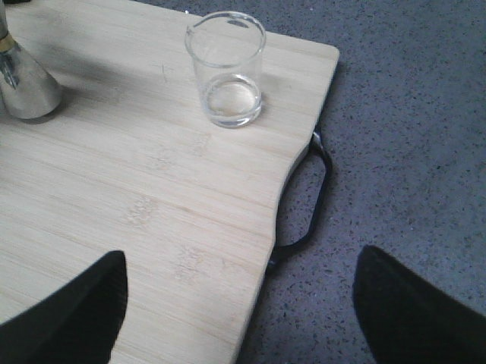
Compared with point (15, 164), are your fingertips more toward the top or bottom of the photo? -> bottom
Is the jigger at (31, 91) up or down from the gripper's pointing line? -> up
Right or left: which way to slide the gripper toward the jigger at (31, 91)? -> left
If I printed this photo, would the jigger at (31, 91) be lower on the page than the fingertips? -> no
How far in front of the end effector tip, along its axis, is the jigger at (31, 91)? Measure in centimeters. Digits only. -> 16.5
